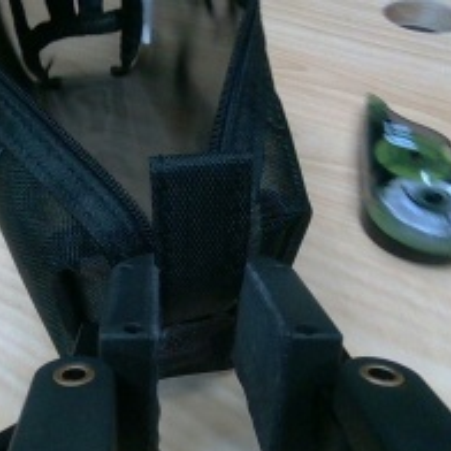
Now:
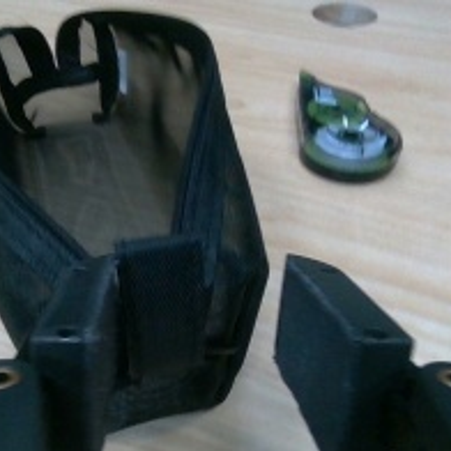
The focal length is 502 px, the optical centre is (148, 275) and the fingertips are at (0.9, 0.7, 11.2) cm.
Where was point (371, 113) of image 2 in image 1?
out of view
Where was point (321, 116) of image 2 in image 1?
[394, 166]
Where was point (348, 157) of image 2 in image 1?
[429, 232]
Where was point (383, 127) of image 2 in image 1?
out of view
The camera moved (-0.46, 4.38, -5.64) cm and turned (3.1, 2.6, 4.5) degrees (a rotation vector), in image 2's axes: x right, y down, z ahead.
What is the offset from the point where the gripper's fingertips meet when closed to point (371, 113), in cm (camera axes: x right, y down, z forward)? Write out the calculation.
Same point in image 1: out of view, so can't triangulate
Depth by eye ≈ 26.2 cm
Right of the camera = (x − centre x) × depth ÷ focal length = (371 − 148) × 26.2 ÷ 502 = 11.6 cm
Down from the camera = (y − centre y) × depth ÷ focal length = (113 − 275) × 26.2 ÷ 502 = -8.5 cm
From the fingertips = (right, down, depth) − fingertips = (11.6, -8.5, 26.2) − (0.9, 0.7, 11.2) = (10.7, -9.2, 15.0) cm
Between the fingers? no
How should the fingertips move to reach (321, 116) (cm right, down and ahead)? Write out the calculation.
Same point in image 1: (394, 166)
Lens distortion: small
With the camera's turn undone = (394, 166) rotated by (-3.1, -2.6, -4.5) degrees = (356, 179)
Shift in y = 179 − 116 = 63 px
Pixels from centre = 179 − 275 = -96 px
Depth = (focal length × move down − pixels from centre × move ahead) ÷ shift = (502 × 4.38 − (-96) × (-5.64)) ÷ 63 = (2198.76 − 541.44) ÷ 63 = 1657.32 ÷ 63 = 26.3 cm
Right of the camera = (x − centre x) × depth ÷ focal length = (321 − 148) × 26.3 ÷ 502 = 9.1 cm
Down from the camera = (y − centre y) × depth ÷ focal length = (116 − 275) × 26.3 ÷ 502 = -8.3 cm
From the fingertips = (right, down, depth) − fingertips = (9.1, -8.3, 26.3) − (0.9, 0.7, 11.2) = (8.2, -9.0, 15.1) cm
Between the fingers? no
